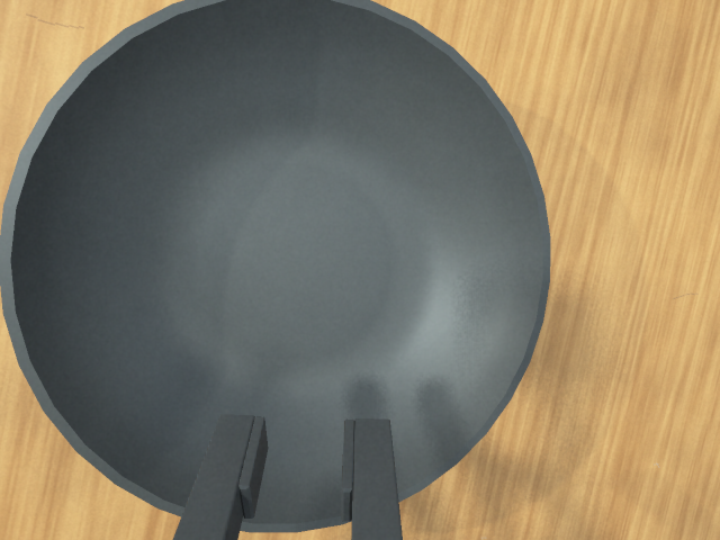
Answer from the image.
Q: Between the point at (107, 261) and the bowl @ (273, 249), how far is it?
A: Close to 2.1 inches.
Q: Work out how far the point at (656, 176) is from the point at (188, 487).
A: ~8.7 inches
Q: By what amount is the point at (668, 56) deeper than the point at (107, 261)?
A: My estimate is 2.2 inches.
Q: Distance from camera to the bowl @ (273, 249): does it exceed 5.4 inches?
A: yes
